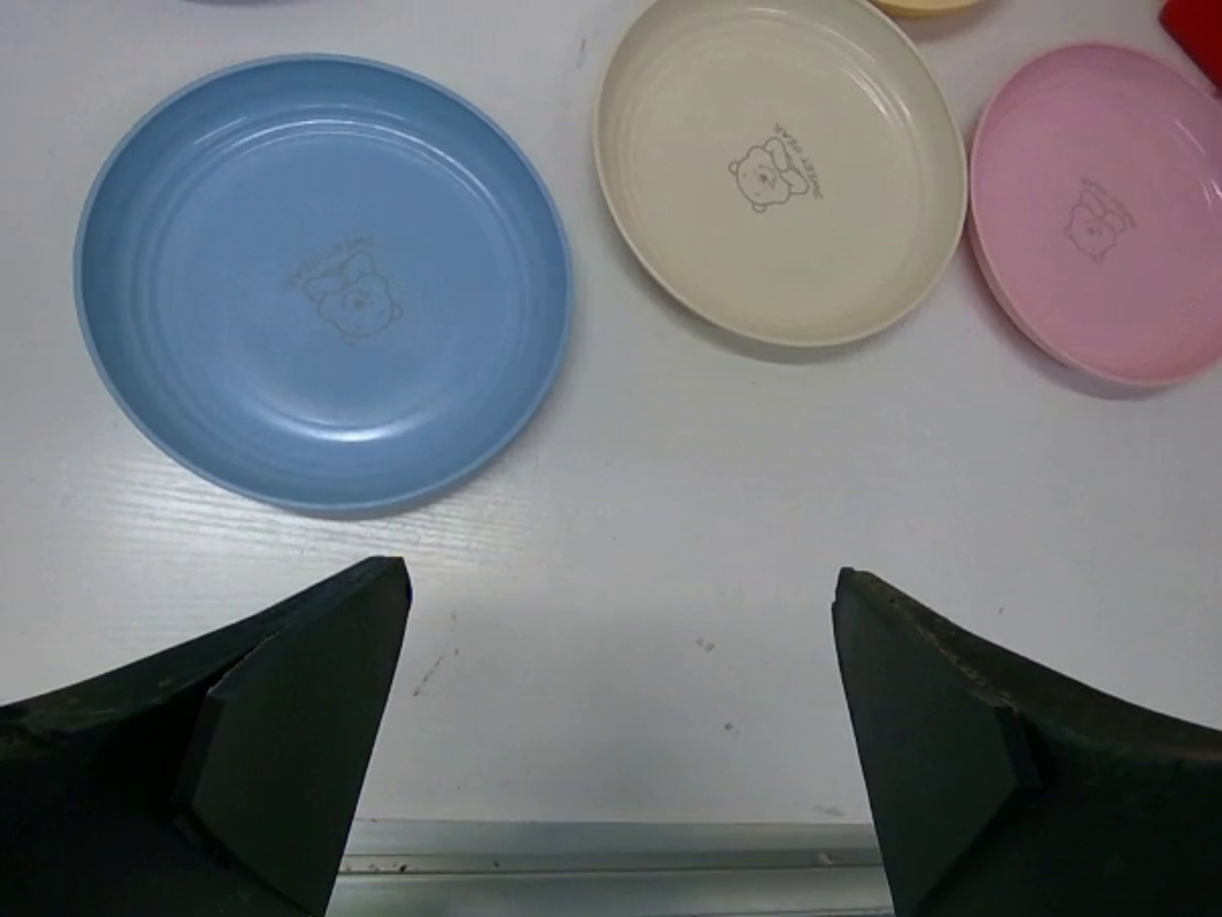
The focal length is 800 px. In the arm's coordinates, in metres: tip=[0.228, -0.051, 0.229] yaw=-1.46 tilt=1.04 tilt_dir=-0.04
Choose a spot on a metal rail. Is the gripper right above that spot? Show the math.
Metal rail: at (607, 893)
Where the gripper would land: (516, 596)
Error right in the picture ≈ 0.046 m
Error up in the picture ≈ -0.136 m
Picture right, in the arm's axes = (cos(yaw), sin(yaw)) = (cos(-1.46), sin(-1.46)) = (0.111, -0.994)
Picture up, in the arm's axes = (-sin(yaw), cos(yaw)) = (0.994, 0.111)
Move = error right * picture right + error up * picture up = 0.046 * (0.111, -0.994) + (-0.136) * (0.994, 0.111) = (-0.130, -0.061) m
Target = tip + move = (0.228, -0.051) + (-0.130, -0.061) = (0.098, -0.112) m
Length of the move = sqrt((-0.130)^2 + (-0.061)^2) = 0.144 m
Lined up (within 0.02 m)? 0.144 >= 0.02, so no
